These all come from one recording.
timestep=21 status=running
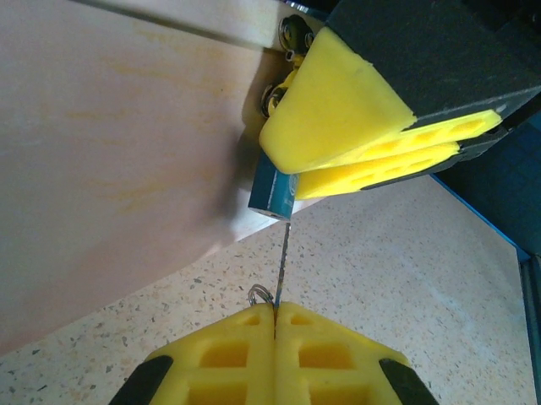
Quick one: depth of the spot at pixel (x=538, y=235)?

24.4 inches

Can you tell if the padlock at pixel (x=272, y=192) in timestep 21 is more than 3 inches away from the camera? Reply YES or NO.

YES

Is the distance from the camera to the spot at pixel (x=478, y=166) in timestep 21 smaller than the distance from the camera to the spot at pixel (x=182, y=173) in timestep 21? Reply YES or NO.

NO

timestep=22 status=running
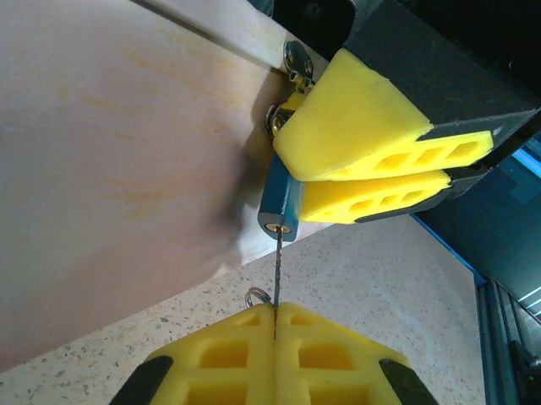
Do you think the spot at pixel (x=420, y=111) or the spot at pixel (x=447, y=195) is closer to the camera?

The spot at pixel (x=420, y=111)

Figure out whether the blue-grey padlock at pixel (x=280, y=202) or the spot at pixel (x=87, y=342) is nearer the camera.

The blue-grey padlock at pixel (x=280, y=202)

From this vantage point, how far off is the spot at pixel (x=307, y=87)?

4.4 inches

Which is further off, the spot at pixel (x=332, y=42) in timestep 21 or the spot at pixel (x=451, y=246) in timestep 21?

The spot at pixel (x=451, y=246) in timestep 21

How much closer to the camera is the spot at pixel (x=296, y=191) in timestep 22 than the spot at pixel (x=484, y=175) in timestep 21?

21.6 inches

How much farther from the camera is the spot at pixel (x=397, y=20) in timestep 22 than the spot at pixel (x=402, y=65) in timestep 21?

0.9 inches

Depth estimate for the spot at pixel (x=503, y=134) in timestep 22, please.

3.9 inches

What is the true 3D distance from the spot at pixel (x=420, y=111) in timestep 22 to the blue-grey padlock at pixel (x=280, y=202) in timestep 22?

1.7 inches

